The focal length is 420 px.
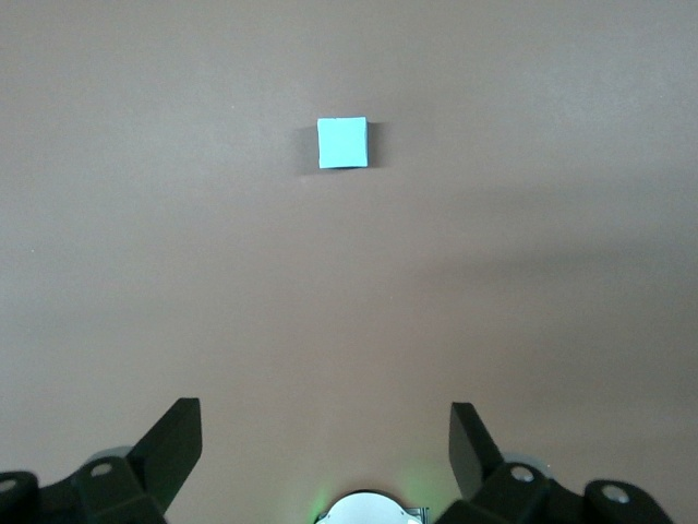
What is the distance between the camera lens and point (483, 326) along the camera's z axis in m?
0.63

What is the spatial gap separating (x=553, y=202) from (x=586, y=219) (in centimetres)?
5.3

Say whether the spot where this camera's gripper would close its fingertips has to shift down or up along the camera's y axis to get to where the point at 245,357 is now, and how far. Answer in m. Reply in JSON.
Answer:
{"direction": "down", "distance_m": 0.081}

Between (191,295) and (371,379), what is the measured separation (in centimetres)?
30.8

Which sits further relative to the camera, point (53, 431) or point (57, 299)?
point (53, 431)

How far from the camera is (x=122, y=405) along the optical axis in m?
0.70

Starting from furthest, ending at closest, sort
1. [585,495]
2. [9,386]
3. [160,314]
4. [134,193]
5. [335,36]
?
[9,386]
[160,314]
[134,193]
[335,36]
[585,495]

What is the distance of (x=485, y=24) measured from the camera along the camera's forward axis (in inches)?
21.03

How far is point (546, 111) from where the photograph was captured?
0.56 m

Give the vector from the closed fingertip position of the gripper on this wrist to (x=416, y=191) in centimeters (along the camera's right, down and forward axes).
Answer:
(9.9, -16.7, 42.6)

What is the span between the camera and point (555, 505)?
0.329 ft

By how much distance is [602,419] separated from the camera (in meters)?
0.66

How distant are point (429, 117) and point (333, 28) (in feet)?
0.56

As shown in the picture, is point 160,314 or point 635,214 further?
point 160,314

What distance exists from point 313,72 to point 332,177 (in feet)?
0.46

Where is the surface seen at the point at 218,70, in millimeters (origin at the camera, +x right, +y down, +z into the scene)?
(-180, -265, 567)

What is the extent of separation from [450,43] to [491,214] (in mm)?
231

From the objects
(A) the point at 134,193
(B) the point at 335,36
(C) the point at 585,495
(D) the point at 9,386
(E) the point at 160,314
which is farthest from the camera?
(D) the point at 9,386

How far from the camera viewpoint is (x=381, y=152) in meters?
0.58

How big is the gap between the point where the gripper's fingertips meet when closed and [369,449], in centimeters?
58.5

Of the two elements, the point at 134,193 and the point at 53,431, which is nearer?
the point at 134,193

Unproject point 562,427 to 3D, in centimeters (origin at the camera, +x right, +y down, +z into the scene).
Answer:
(33.2, 25.4, 66.4)

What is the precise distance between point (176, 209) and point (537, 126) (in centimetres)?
51.8

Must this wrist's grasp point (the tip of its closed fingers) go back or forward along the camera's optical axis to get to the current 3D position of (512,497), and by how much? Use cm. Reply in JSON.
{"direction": "back", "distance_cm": 6.8}

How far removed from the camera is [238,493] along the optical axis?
73.7 centimetres

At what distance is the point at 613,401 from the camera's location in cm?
64.8

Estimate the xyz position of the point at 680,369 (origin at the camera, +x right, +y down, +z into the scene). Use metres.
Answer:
(0.492, 0.154, 0.629)
